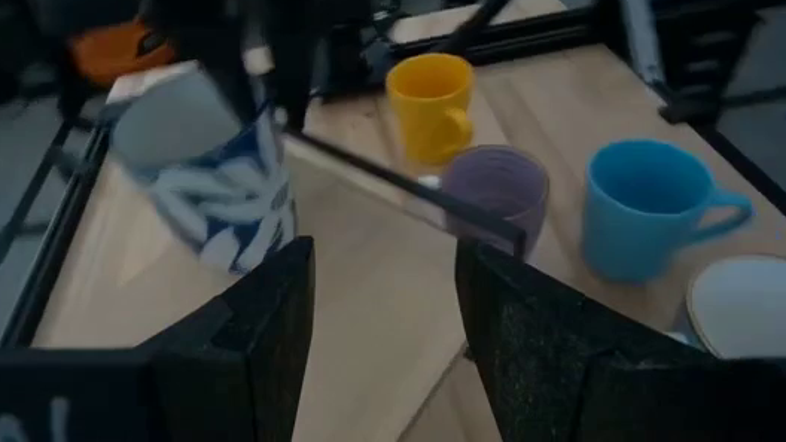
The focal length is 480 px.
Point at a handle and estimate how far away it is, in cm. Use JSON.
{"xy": [725, 198], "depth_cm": 36.6}
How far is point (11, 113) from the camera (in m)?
2.606
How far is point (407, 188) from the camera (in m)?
0.294
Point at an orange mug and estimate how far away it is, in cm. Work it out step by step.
Location: (430, 79)
Edge pixels: (430, 54), (430, 164)
Size in pixels = 164 - 54 = 110 px
Real size: about 12.3 cm
Distance = focal length * real size / size in pixels = 480 * 12.3 / 110 = 53.7 cm
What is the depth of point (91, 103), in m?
2.554
